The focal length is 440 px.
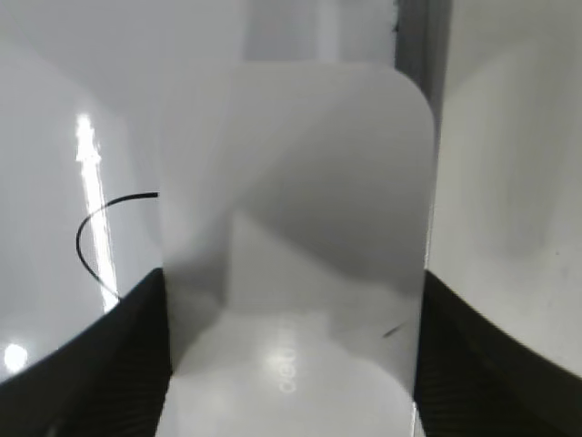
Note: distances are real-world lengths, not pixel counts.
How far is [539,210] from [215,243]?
12.9cm

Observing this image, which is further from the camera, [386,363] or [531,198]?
[531,198]

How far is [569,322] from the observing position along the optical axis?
18.0 cm

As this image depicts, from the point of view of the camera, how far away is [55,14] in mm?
169

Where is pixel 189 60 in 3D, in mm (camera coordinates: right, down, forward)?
(-39, -53, 167)

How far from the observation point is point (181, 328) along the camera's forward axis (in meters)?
0.107

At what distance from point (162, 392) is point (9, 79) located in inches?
5.74

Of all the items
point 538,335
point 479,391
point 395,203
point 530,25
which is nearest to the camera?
point 479,391

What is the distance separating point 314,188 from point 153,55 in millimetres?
105

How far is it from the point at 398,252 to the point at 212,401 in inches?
2.30

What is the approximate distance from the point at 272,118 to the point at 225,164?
0.014 m

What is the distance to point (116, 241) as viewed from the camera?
193 millimetres

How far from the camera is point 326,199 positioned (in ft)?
0.319

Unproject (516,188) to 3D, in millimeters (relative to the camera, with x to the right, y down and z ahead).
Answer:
(83, -5, 167)

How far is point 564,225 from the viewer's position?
0.169 meters

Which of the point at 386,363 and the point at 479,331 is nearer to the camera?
the point at 479,331

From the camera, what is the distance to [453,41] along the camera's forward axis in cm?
15.5

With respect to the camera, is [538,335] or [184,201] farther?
[538,335]

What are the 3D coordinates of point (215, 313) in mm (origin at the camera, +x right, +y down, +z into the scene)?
(-18, 26, 105)

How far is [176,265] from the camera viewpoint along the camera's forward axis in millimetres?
103

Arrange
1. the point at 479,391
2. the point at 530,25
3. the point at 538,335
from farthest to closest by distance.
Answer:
1. the point at 538,335
2. the point at 530,25
3. the point at 479,391

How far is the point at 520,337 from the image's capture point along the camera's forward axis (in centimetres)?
18.5
